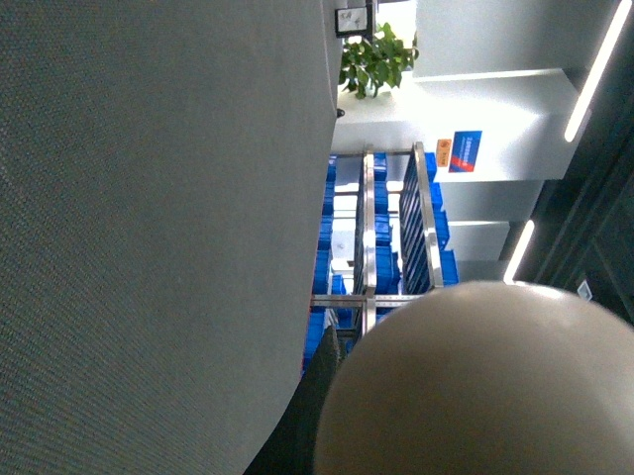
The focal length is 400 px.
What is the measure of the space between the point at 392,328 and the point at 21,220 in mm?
155

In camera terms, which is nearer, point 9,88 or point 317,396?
point 317,396

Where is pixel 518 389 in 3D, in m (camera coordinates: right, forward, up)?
(0.032, 0.067, -0.024)

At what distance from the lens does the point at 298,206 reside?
2.389ft

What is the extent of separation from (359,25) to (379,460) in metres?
1.55

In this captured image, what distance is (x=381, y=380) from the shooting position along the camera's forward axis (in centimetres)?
7.7

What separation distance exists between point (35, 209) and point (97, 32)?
98mm

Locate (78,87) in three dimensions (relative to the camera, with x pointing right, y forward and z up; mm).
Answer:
(-115, 185, 75)

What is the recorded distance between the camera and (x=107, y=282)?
207 mm

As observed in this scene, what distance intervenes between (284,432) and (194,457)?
26.7cm

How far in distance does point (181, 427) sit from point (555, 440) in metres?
0.28

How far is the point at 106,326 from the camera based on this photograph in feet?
0.68

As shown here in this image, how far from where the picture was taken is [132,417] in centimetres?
22.7

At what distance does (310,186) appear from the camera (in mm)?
855

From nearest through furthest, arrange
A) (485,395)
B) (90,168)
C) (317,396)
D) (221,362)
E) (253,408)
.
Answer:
(485,395)
(317,396)
(90,168)
(221,362)
(253,408)

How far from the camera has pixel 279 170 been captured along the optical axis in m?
0.59

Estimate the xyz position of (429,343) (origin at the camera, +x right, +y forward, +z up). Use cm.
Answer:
(2.0, 7.7, -1.9)

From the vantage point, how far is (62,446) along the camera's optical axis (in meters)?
0.18

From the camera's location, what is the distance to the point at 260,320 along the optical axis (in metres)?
0.48

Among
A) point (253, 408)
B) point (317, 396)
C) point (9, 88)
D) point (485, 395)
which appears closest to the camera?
point (485, 395)

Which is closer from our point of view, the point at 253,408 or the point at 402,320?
the point at 402,320

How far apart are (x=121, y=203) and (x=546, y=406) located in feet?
0.72

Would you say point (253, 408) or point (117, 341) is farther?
point (253, 408)
